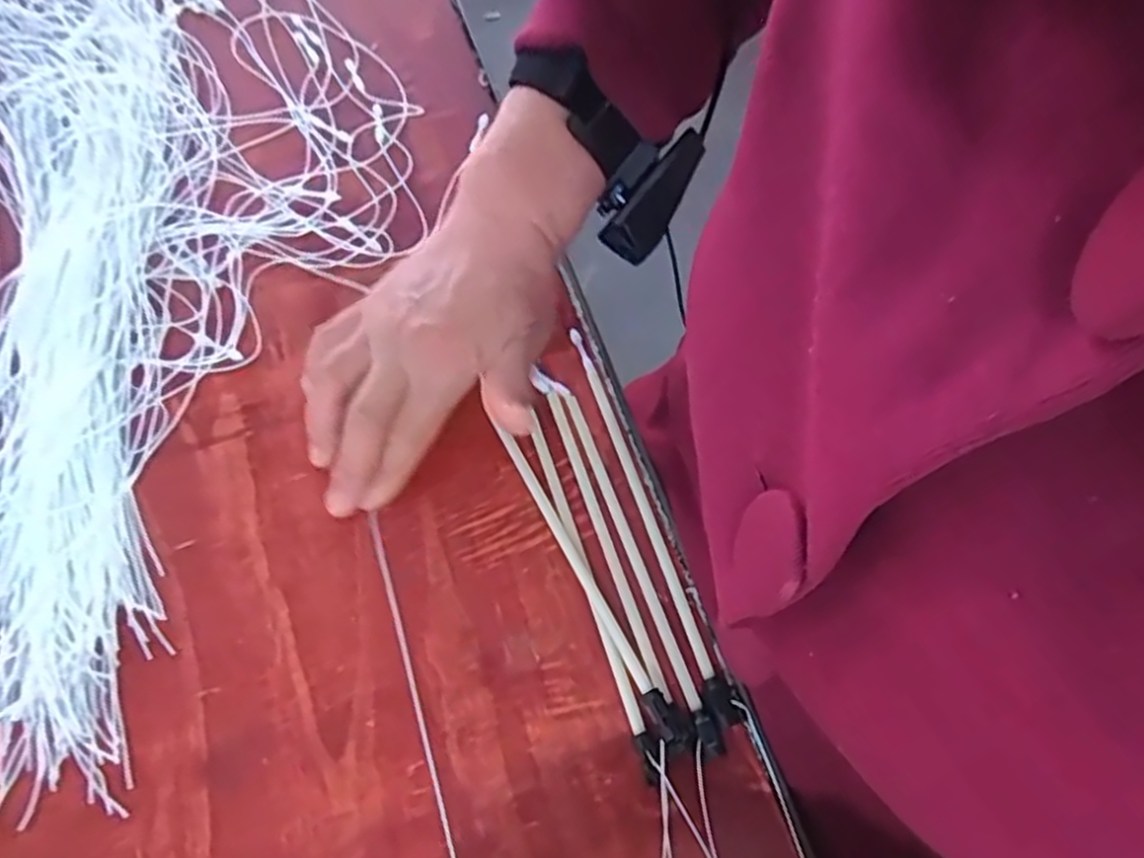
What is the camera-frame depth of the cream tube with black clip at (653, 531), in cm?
37.4
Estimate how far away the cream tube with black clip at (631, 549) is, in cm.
36.6
